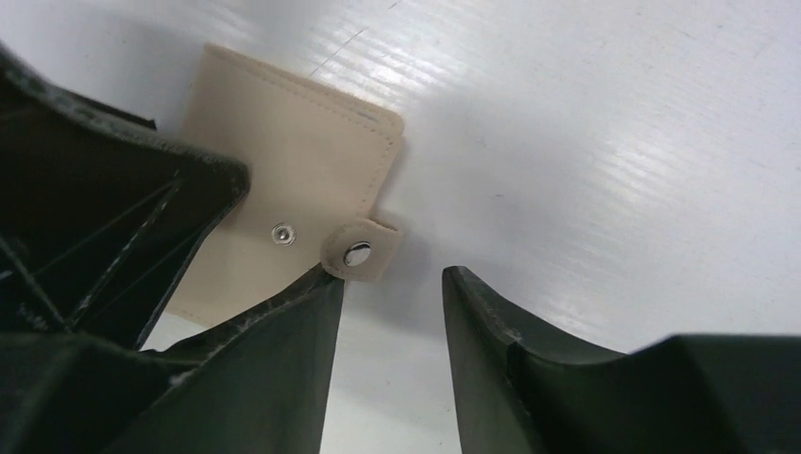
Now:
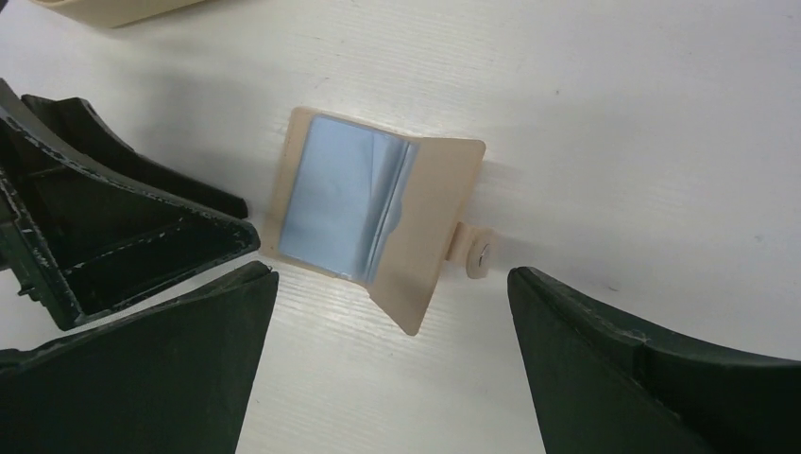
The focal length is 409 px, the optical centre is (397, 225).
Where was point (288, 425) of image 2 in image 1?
out of view
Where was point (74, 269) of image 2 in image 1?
moved
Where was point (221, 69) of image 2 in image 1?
out of view
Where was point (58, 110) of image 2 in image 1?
out of view
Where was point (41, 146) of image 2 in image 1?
moved
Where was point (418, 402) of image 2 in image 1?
out of view
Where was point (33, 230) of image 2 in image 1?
moved
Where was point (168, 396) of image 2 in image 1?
on the gripper
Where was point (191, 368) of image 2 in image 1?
on the gripper
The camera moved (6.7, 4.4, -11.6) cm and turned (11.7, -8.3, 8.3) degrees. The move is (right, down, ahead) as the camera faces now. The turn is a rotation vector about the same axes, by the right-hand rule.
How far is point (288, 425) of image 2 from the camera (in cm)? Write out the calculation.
In image 1: out of view, so can't triangulate
Estimated depth ≈ 29.4 cm
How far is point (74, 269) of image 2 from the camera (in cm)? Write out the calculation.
In image 1: it moved, so can't triangulate
Estimated depth ≈ 16.9 cm
